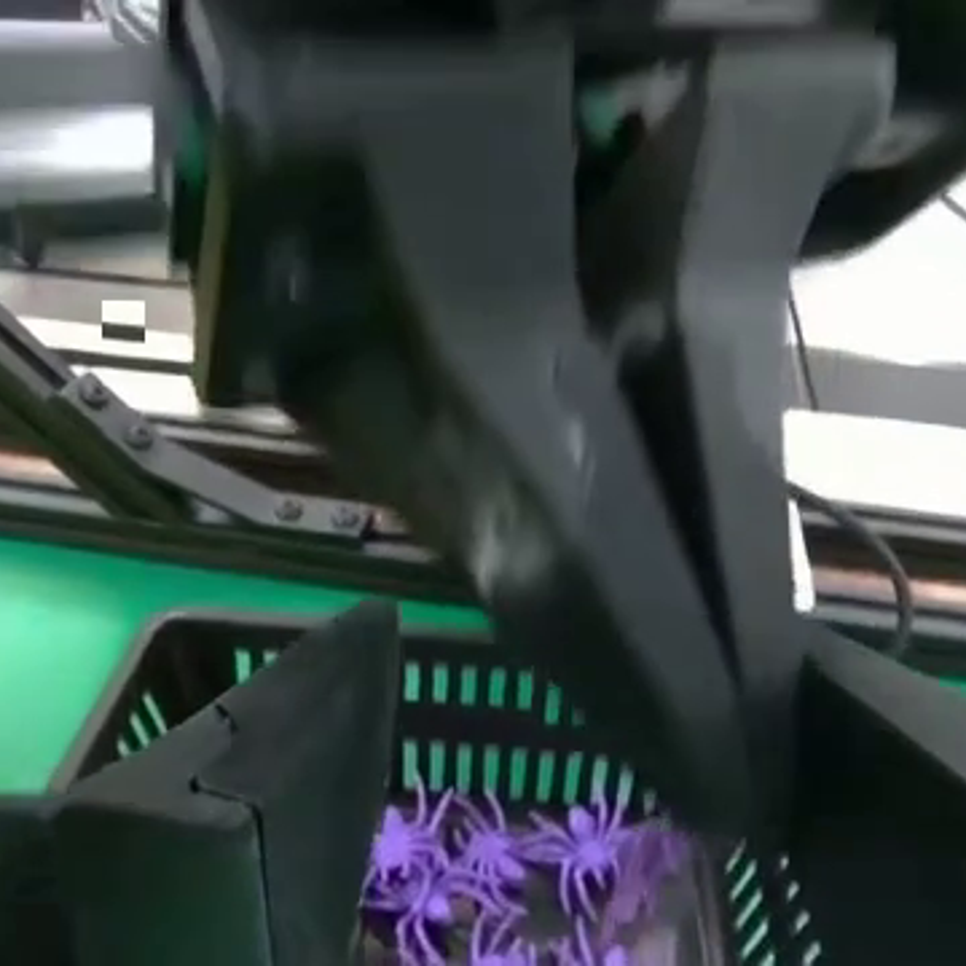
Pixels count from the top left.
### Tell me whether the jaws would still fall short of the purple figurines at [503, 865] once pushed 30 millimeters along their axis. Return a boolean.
True

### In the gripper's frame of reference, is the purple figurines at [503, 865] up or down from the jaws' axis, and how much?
Down: 98 millimeters

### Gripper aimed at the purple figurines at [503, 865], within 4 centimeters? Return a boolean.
False

